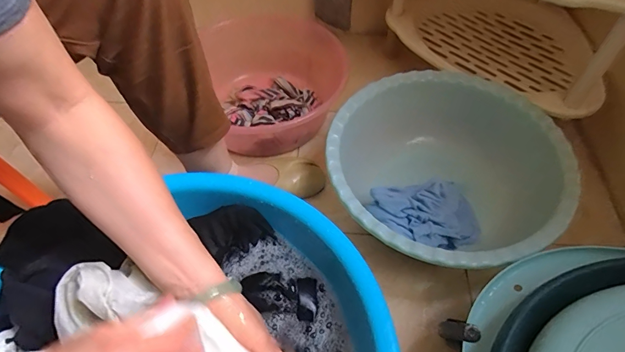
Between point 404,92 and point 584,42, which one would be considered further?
point 584,42

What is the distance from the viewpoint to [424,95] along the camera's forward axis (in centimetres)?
71.5

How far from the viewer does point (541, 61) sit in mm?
813

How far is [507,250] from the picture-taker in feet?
1.660

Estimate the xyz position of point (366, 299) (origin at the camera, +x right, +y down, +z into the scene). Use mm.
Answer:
(61, 139, 430)

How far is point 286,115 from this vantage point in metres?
0.764

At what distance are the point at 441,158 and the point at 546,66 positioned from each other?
13.09 inches

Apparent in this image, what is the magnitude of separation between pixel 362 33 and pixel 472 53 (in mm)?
294

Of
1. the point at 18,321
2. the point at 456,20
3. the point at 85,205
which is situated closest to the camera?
the point at 85,205

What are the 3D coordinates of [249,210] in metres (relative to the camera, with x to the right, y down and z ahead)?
(-0.087, 0.048, 0.527)

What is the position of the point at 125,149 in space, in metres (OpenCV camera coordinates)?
(-0.171, -0.024, 0.348)

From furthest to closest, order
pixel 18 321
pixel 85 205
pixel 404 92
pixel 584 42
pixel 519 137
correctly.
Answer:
1. pixel 584 42
2. pixel 404 92
3. pixel 519 137
4. pixel 18 321
5. pixel 85 205

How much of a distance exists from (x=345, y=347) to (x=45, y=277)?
1.147ft

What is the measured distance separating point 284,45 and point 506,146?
53.9 cm

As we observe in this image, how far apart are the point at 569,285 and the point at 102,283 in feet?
1.546

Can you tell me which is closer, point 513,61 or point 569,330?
point 569,330

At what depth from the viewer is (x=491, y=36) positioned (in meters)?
0.866

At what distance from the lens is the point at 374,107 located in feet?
2.404

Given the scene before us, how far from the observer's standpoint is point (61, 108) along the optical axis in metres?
0.319

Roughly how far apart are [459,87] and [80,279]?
65.6 centimetres

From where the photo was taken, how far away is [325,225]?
48.0cm

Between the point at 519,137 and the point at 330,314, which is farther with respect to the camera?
the point at 519,137

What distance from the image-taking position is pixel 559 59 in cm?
80.5
